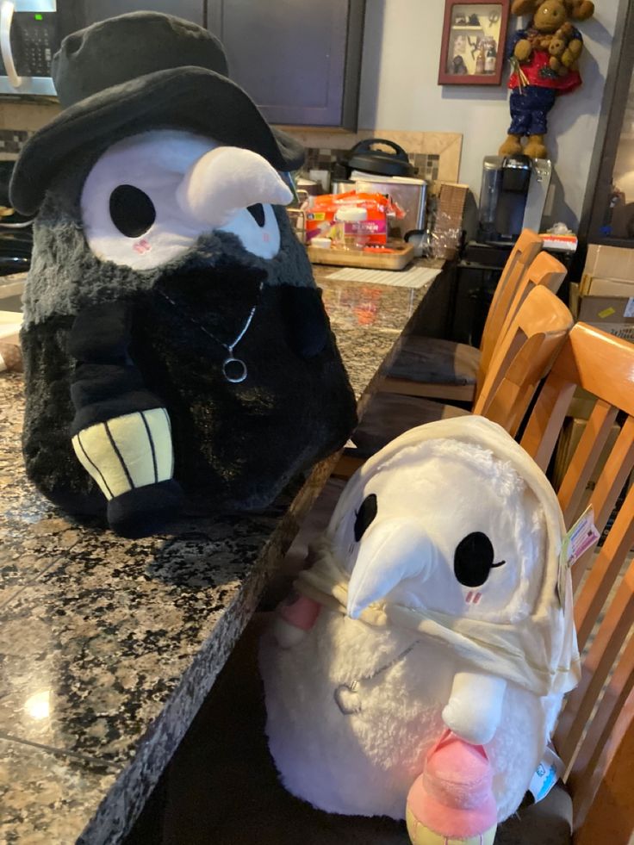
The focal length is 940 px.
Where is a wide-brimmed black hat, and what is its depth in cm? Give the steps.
Position in the image: (142, 97)
Opposite edges: (26, 144), (235, 84)
Apparent span = sqrt((235 - 26)^2 + (144 - 84)^2) = 217 px
Actual span: about 21.0 cm
Distance from the camera = focal length * actual span / apparent span = 940 * 21.0 / 217 = 91.0 cm
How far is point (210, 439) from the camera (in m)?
0.923
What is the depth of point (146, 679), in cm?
78.0
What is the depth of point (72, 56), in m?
0.922
